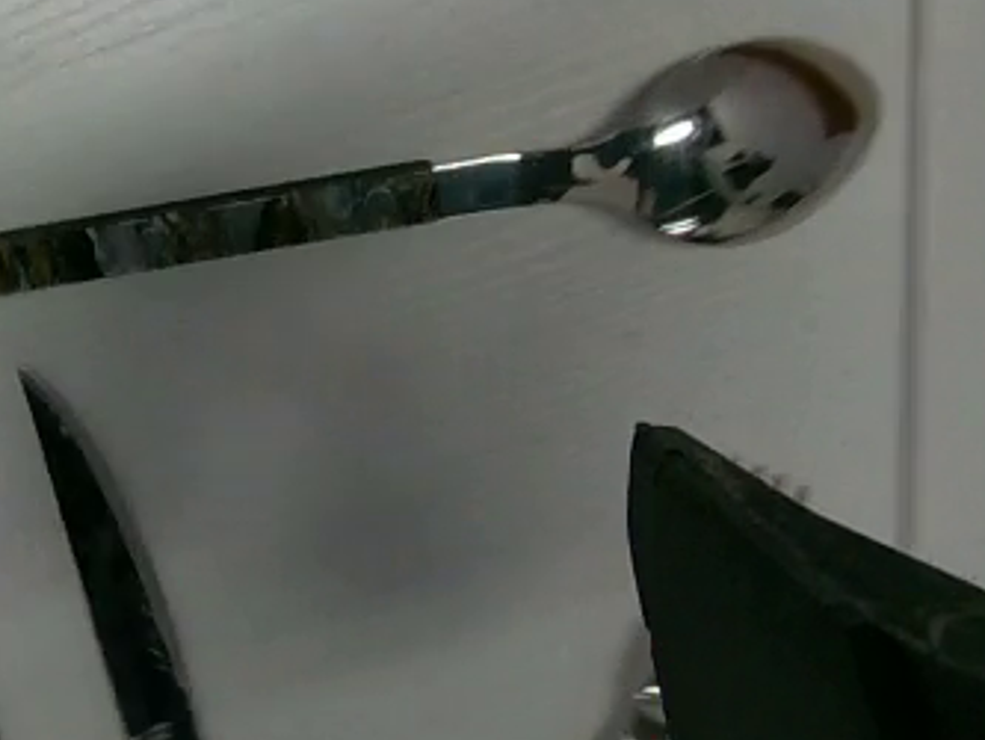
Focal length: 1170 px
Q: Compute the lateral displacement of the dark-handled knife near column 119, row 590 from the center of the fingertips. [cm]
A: Left by 4.8 cm.
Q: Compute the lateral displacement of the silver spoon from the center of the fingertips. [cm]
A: Right by 9.3 cm.
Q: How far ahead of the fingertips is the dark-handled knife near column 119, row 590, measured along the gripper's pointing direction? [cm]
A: 4.3 cm.
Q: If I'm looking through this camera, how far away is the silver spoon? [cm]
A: 26.2 cm.
